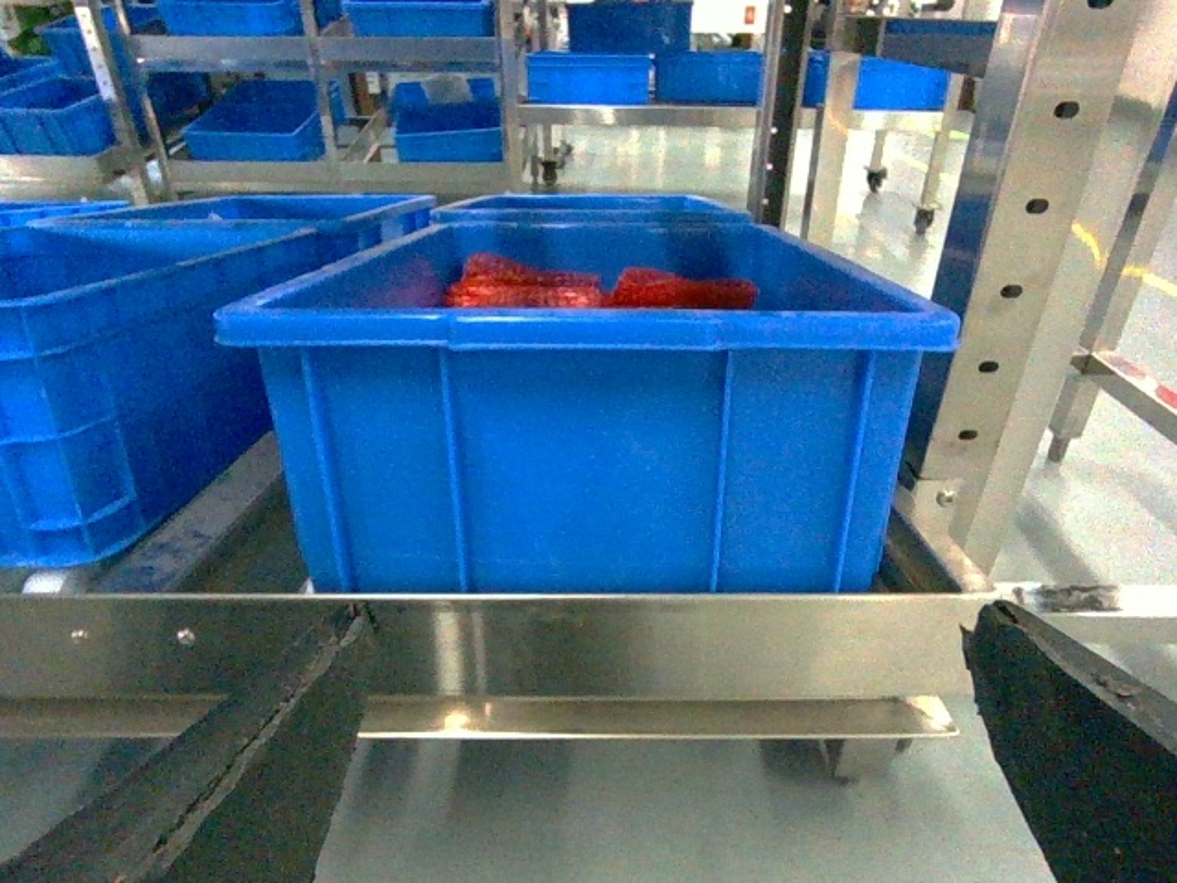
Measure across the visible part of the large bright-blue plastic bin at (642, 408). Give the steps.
Physical size ≈ 31.0 cm
Edges: (273, 408), (909, 408)
Size in the image = 909 - 273 = 636 px
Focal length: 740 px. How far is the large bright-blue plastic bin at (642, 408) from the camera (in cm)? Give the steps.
Depth = focal length × physical size / size in the image = 740 × 31.0 / 636 = 36.1 cm
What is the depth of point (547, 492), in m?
0.372
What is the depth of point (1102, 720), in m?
0.078
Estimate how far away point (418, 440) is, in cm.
36.0
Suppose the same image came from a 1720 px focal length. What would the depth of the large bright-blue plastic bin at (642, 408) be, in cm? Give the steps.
Depth = focal length × physical size / size in the image = 1720 × 31.0 / 636 = 83.8 cm
